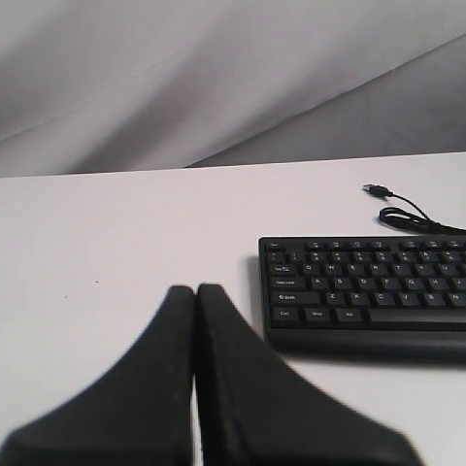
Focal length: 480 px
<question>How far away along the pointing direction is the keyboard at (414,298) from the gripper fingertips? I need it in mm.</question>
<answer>Around 221 mm</answer>
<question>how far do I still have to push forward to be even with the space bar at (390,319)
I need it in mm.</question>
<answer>Around 203 mm</answer>
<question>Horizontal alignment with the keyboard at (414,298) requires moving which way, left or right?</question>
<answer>Right</answer>
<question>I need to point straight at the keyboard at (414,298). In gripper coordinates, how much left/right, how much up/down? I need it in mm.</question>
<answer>168 mm right, then 120 mm down</answer>
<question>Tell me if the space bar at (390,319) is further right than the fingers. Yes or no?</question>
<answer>Yes</answer>
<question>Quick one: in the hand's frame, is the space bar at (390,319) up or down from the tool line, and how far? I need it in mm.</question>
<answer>127 mm down</answer>
